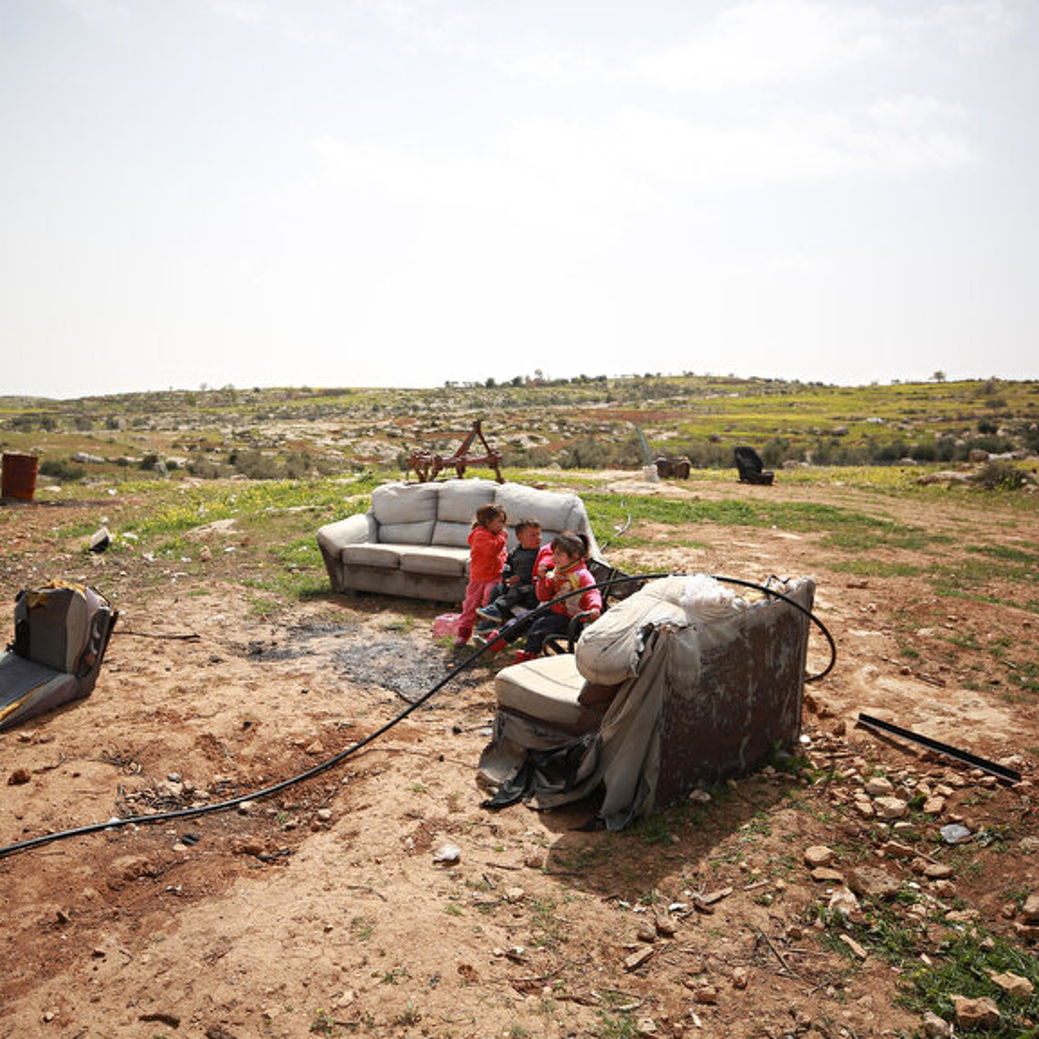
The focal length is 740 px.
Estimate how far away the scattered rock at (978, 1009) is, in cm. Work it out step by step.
Endpoints: (954, 1011), (1000, 1014)
True size ~ 17.4 cm
Apparent size = sqrt((1000 - 954)**2 + (1014 - 1011)**2) = 46 px
Distance = focal length * true size / apparent size = 740 * 17.4 / 46 = 279.9 cm
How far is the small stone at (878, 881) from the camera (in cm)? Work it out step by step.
Endpoints: (849, 877), (900, 886)
True size ~ 25.2 cm
Apparent size = sqrt((900 - 849)**2 + (886 - 877)**2) = 52 px
Distance = focal length * true size / apparent size = 740 * 25.2 / 52 = 358.6 cm
